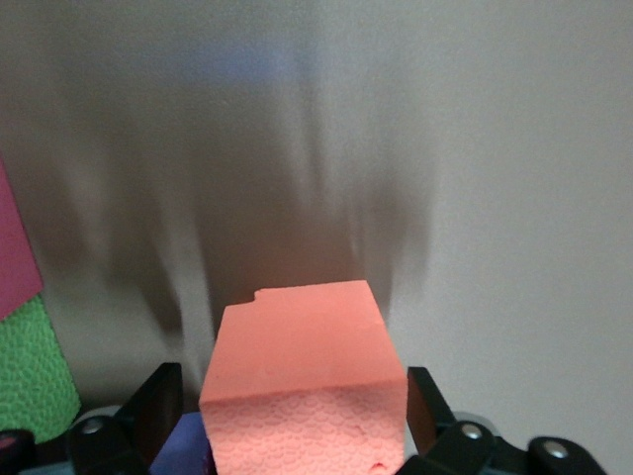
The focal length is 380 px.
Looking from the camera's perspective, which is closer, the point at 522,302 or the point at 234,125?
the point at 234,125

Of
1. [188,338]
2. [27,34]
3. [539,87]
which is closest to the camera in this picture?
[27,34]

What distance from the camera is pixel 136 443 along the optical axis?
113mm

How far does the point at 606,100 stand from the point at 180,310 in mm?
190

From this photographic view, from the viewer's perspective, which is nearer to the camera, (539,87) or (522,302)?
(539,87)

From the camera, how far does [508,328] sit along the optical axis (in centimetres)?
18.0

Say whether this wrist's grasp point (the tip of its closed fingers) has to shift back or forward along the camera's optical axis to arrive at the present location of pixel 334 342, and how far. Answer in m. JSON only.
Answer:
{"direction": "back", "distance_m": 0.038}

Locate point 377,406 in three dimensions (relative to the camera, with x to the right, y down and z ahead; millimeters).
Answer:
(17, 48, 112)

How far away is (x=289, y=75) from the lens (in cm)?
13.4

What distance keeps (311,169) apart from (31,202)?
10.5 centimetres

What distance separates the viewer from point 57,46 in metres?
0.125

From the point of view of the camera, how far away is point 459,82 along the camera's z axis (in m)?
0.140

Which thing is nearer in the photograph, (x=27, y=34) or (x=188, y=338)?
(x=27, y=34)

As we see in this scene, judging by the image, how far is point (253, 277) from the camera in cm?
15.9

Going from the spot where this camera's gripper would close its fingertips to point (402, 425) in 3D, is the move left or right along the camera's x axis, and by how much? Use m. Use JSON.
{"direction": "right", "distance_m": 0.035}

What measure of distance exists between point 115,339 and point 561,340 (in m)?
0.207

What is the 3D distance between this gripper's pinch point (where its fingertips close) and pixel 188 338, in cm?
5.1

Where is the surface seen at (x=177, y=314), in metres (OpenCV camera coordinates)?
(-0.060, 0.031, 0.162)

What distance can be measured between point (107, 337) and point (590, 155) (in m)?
0.216

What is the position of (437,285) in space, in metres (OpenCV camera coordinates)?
(0.052, 0.019, 0.169)

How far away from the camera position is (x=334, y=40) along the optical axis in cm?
13.2

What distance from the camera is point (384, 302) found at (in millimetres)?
169

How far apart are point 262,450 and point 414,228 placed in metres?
0.099

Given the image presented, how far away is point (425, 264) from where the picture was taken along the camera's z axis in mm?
165

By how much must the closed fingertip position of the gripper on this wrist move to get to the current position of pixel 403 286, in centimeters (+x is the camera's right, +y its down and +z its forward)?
(4.7, -4.3, 0.3)

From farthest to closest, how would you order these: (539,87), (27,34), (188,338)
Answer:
(188,338) → (539,87) → (27,34)

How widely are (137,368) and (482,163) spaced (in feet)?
0.560
